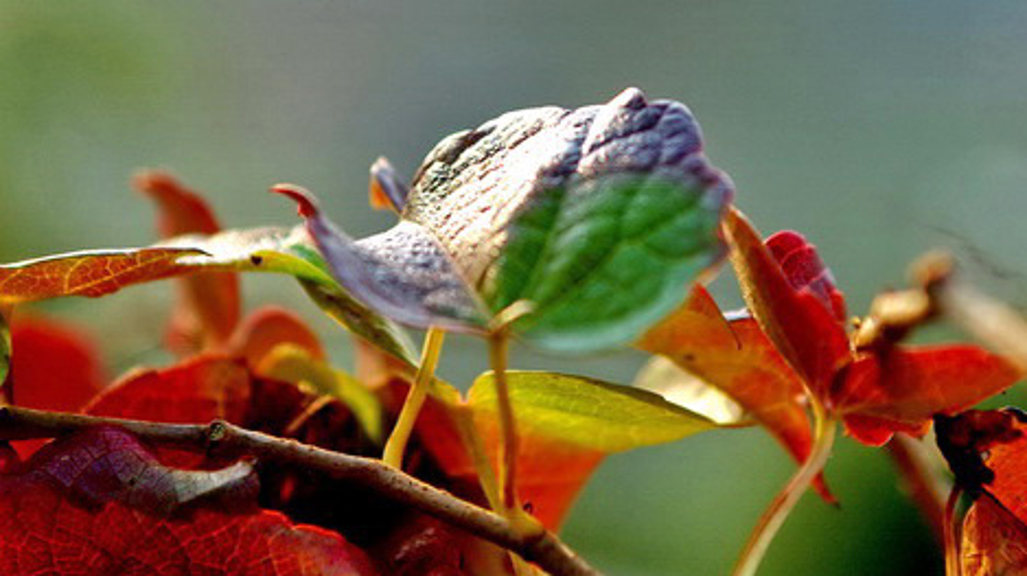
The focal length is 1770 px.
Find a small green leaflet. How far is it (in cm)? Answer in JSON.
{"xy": [546, 226], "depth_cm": 16.0}
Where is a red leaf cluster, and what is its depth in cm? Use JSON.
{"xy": [835, 355], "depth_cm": 17.5}
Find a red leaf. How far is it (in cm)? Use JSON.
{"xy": [119, 531], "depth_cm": 16.1}
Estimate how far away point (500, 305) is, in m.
0.156
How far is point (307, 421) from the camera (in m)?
0.192
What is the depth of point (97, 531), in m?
0.161
